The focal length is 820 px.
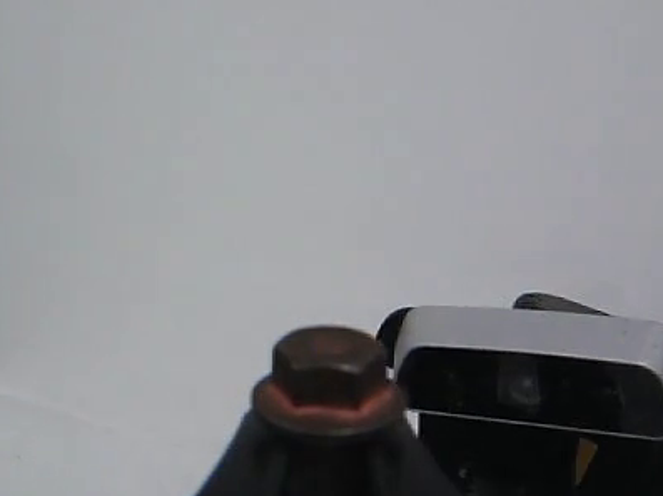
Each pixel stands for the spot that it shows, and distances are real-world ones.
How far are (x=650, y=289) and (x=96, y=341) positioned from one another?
1.535ft

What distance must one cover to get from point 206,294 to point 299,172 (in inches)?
5.57

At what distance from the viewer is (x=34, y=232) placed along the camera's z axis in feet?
2.32

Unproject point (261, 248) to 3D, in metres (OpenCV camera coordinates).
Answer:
(-0.057, 0.000, 0.670)

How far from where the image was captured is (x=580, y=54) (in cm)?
56.4

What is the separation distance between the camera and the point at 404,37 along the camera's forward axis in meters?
0.58

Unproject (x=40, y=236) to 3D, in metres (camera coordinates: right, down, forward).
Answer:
(-0.251, -0.010, 0.707)

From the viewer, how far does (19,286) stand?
2.406ft

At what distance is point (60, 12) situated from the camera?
622 mm

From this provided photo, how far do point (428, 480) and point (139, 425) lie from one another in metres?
0.71

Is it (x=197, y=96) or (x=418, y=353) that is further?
(x=197, y=96)

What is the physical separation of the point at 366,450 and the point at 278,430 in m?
0.01

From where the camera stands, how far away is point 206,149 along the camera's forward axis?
645mm

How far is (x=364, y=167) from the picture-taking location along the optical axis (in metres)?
0.63

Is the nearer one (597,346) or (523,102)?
(597,346)

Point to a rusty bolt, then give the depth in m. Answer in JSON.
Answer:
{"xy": [324, 379], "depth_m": 0.103}

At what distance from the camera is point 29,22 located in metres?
0.63

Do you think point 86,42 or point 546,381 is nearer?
point 546,381
